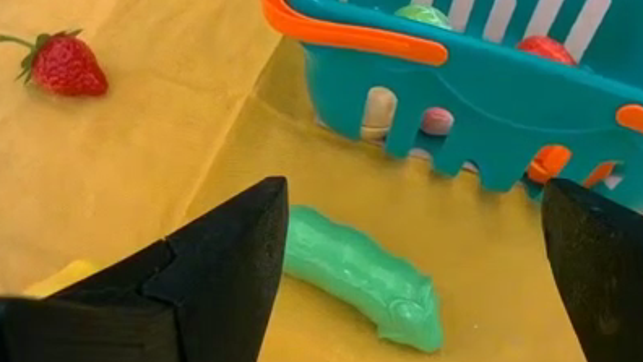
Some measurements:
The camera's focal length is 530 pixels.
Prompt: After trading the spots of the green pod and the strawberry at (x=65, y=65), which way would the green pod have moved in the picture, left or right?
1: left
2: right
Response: 1

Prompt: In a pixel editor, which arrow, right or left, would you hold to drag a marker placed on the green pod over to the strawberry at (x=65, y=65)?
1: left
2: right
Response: 1

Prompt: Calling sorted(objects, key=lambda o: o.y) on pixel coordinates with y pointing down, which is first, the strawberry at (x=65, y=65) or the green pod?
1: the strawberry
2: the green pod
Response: 1

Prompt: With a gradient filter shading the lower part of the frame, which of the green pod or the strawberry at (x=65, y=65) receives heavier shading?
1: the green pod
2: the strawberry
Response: 1

